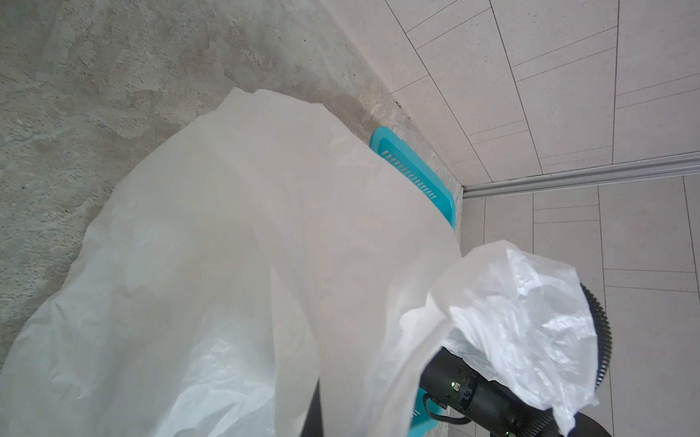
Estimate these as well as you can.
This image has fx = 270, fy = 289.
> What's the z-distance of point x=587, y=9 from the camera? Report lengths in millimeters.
Around 408 millimeters.
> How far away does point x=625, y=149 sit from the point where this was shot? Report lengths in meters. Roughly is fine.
Around 0.65 meters.
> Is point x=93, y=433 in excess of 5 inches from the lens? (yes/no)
Yes.
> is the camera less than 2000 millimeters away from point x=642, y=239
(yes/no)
Yes.
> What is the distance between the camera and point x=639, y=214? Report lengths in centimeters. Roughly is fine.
Around 68 centimeters.
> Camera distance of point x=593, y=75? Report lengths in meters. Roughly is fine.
Around 0.50 meters.
